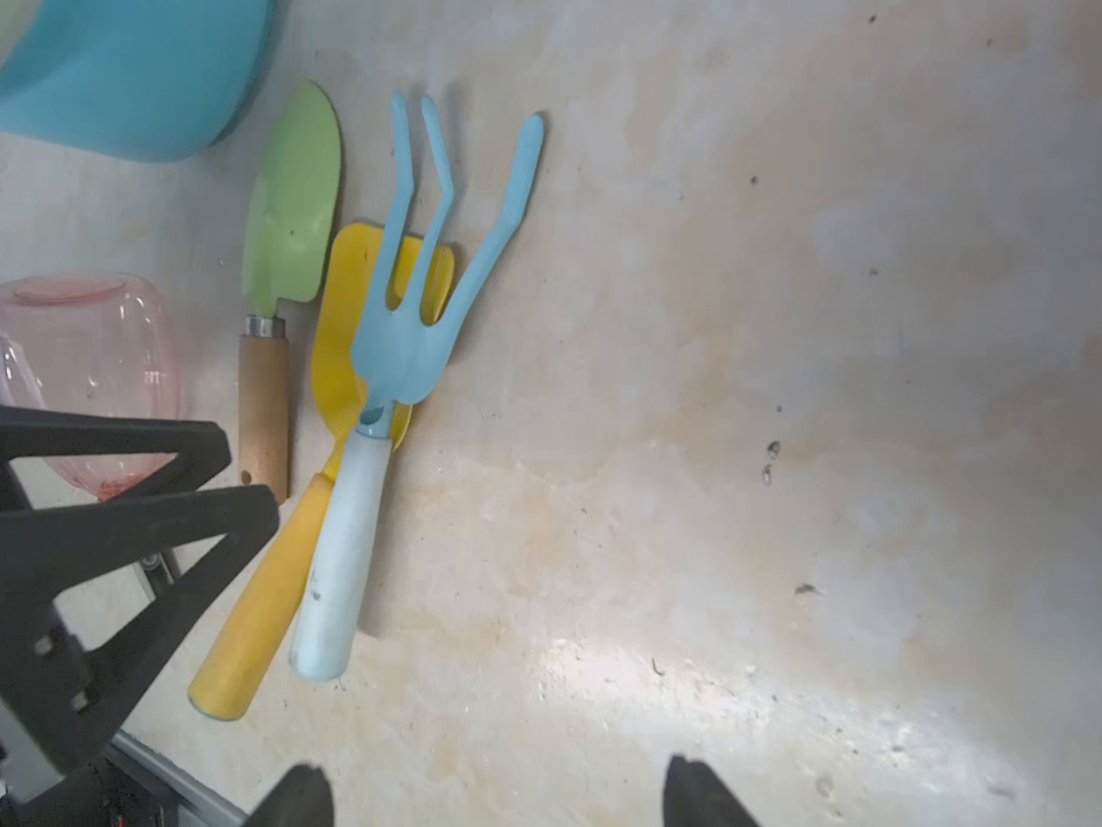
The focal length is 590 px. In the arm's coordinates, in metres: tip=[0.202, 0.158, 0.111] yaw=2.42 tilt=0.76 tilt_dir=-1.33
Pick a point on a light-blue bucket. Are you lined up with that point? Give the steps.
Light-blue bucket: at (47, 9)
Going straight down, the gripper lands at: (709, 606)
Error right in the image ≈ -0.203 m
Error up in the image ≈ 0.184 m
Image right, in the arm's axes = (cos(yaw), sin(yaw)) = (cos(2.42), sin(2.42)) = (-0.751, 0.661)
Image up, in the arm's axes = (-sin(yaw), cos(yaw)) = (-0.661, -0.751)
Move = error right · image right + error up · image up = -0.203 · (-0.751, 0.661) + 0.184 · (-0.661, -0.751) = (0.031, -0.272) m
Goal = tip + move = (0.202, 0.158) + (0.031, -0.272) = (0.233, -0.114) m
Distance to move = √(0.031² + (-0.272)²) = 0.274 m
Lined up (within 0.02 m)? 0.274 ≥ 0.02, so no
